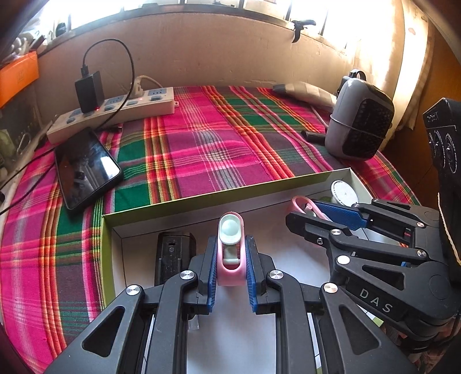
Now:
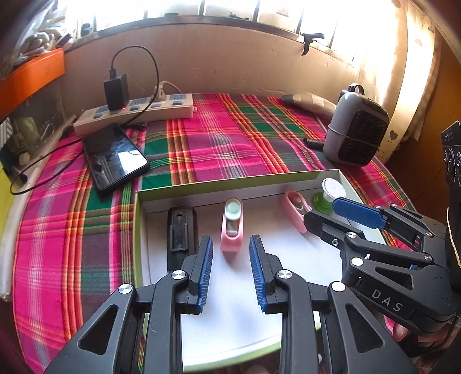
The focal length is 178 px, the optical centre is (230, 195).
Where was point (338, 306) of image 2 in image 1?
on the gripper
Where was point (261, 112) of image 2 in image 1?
[251, 104]
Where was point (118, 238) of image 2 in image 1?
[92, 270]
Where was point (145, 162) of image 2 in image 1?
[118, 171]
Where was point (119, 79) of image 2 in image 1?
[90, 77]
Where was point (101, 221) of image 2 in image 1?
[73, 249]
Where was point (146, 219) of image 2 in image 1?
[121, 246]
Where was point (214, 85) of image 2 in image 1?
[198, 78]
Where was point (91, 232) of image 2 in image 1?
[63, 262]
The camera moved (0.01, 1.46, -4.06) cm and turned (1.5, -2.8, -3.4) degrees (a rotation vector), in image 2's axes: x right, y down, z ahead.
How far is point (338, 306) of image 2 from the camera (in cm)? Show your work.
Same point in image 1: it moves with the camera, so can't triangulate
Depth: about 5.1 cm
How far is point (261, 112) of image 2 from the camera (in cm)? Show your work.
Same point in image 1: (251, 104)
Lens distortion: too large to triangulate
Depth: about 36.0 cm
